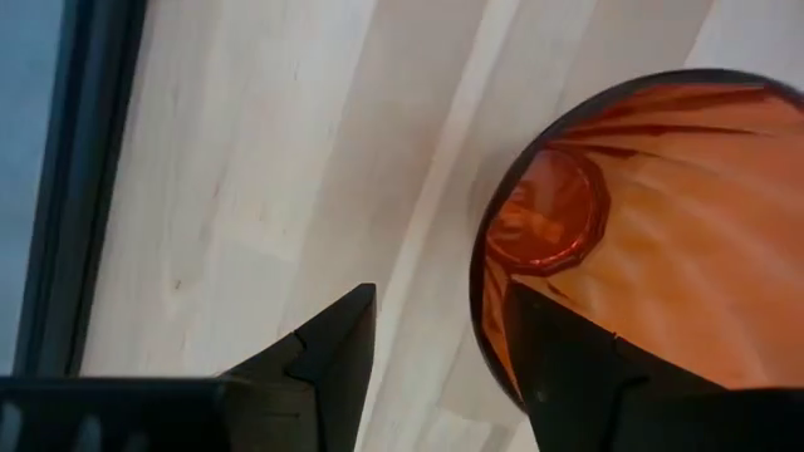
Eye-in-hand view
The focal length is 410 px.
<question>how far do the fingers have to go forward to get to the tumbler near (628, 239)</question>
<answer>0.087 m</answer>
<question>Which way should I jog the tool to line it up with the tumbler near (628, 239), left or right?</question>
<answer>Right</answer>
